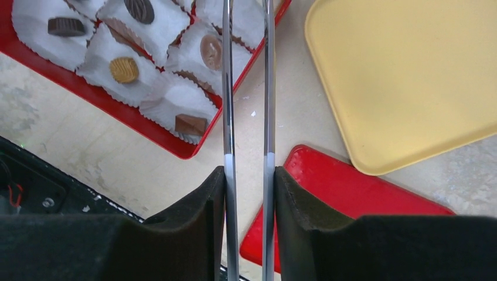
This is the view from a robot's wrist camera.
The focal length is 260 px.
**Suppose the chocolate at [64, 26] stays put and the gripper edges right from the camera's view. Does the gap between them shrink?**
no

**If this photo were mirrored horizontally, on which side of the gripper would the chocolate at [64, 26] appear, right or left?**
right

**Suppose the picture is shown in a mirror. Does the red box at [14, 49] then appear on the right?**
yes

